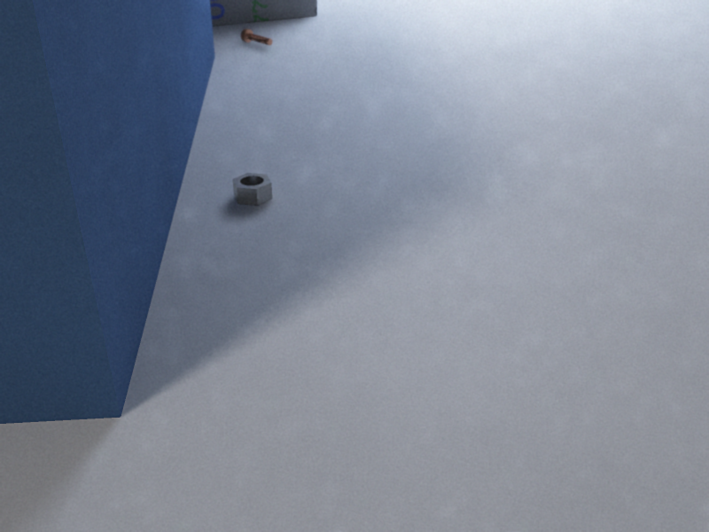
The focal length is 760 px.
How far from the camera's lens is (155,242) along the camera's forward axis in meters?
0.23

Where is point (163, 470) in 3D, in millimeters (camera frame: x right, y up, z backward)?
(-42, -45, -166)

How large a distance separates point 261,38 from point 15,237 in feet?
1.06

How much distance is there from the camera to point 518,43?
45.9 centimetres

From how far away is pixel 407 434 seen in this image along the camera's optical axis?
0.575ft

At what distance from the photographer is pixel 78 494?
160mm

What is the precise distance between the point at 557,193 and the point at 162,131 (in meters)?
0.14

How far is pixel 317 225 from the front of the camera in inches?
10.31

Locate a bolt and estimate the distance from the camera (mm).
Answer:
(250, 37), 456 mm

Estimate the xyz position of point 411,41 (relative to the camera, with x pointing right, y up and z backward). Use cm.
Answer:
(3.5, 13.7, -46.4)

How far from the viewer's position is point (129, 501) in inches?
6.24

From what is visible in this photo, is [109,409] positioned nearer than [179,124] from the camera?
Yes

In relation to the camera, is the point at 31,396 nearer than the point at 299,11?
Yes

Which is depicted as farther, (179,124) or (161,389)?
(179,124)

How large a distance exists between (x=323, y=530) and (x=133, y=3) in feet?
0.50

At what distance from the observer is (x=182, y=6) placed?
311 millimetres

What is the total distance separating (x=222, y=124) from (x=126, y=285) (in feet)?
0.55

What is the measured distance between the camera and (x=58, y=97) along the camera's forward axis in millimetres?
142
